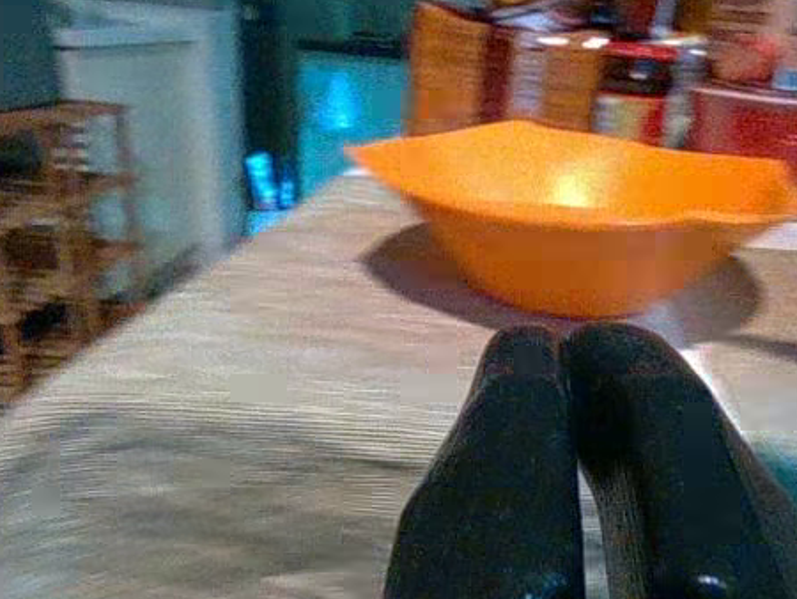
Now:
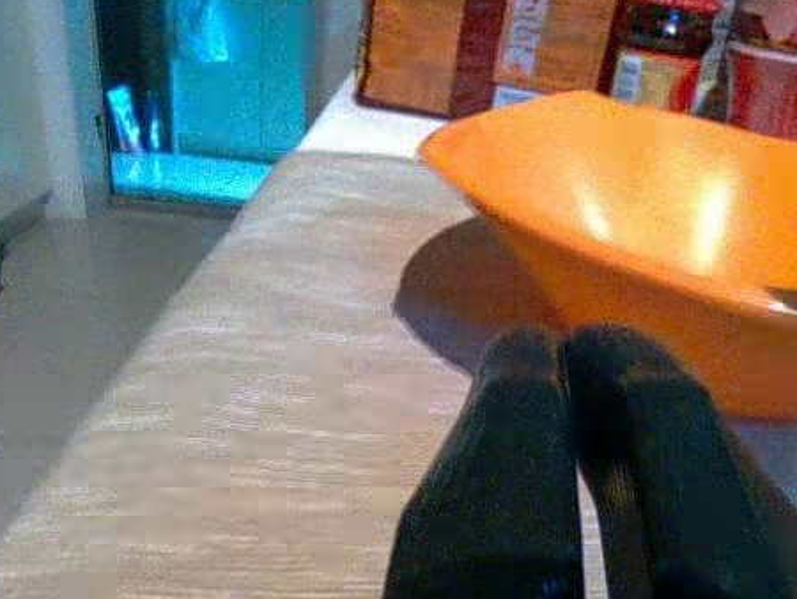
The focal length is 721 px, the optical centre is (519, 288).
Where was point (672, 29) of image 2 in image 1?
[639, 75]
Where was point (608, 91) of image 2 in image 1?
[591, 126]
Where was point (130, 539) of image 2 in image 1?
[167, 344]
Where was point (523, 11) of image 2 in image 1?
[525, 68]
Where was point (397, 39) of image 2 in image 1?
[433, 95]
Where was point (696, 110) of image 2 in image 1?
[669, 139]
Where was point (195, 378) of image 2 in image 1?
[223, 289]
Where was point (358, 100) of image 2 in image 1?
hidden
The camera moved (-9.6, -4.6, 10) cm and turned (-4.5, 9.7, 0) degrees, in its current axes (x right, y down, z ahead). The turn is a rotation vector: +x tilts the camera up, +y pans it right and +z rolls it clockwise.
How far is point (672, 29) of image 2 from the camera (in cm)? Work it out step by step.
Same point in image 1: (639, 75)
Lens distortion: small
With the camera's turn undone = (639, 75) rotated by (4.5, -9.7, 0) degrees = (517, 15)
Disparity in x = 517 - 672 = -155 px
Pixels from centre = 517 - 519 = -2 px
Depth = (focal length * move right - pixels from centre * move ahead) / disparity = (721 * (-9.6) - (-2) * 10) / (-155) = (-6921.6 - (-20)) / (-155) = -6901.6 / (-155) = 44.5 cm
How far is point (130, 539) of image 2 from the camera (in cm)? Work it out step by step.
Same point in image 1: (167, 344)
Lens distortion: small
With the camera's turn undone = (167, 344) rotated by (4.5, -9.7, 0) degrees = (2, 290)
Disparity in y = 290 - 539 = -249 px
Pixels from centre = 290 - 288 = 2 px
Depth = (focal length * move down - pixels from centre * move ahead) / disparity = (721 * (-4.6) - 2 * 10) / (-249) = (-3316.6 - 20) / (-249) = -3336.6 / (-249) = 13.4 cm
